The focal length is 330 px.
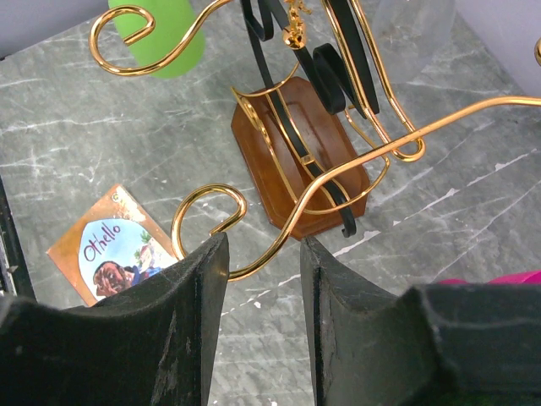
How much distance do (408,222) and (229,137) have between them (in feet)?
0.860

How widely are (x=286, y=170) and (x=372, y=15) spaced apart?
11.08 inches

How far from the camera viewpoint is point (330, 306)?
0.259 ft

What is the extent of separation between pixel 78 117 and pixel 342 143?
1.263ft

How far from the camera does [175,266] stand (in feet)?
0.333

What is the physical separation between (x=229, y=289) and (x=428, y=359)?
39.0 centimetres

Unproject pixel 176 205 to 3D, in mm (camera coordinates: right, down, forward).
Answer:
(-134, 6, 442)

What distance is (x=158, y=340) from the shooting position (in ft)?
0.177

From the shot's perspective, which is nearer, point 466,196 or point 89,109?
point 466,196

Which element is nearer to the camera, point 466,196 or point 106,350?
point 106,350

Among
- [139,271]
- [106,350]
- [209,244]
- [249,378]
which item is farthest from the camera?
[139,271]

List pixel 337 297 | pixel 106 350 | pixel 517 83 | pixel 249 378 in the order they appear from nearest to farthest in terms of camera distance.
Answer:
pixel 106 350
pixel 337 297
pixel 249 378
pixel 517 83

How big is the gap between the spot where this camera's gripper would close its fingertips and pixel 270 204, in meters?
0.270

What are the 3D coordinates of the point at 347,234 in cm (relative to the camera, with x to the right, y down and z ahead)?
(7.5, 3.6, 35.3)

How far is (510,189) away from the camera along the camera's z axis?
419mm

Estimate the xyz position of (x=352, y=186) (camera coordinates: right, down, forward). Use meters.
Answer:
(0.096, -0.018, 0.419)

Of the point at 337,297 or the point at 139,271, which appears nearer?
the point at 337,297

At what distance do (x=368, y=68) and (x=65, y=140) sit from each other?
465mm

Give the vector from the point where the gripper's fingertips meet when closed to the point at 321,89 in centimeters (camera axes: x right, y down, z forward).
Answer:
(3.4, -9.4, 8.0)

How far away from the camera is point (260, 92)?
46.0 cm

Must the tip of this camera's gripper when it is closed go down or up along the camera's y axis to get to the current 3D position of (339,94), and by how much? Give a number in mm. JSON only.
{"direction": "up", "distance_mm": 87}

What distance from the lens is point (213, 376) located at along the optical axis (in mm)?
387

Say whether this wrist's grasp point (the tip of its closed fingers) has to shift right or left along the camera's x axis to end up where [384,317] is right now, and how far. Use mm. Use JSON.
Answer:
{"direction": "right", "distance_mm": 18}

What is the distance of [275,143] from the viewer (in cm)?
43.6

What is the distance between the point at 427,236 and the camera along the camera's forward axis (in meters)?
0.411

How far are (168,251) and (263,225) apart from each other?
124 mm

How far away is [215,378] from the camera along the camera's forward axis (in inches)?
15.21
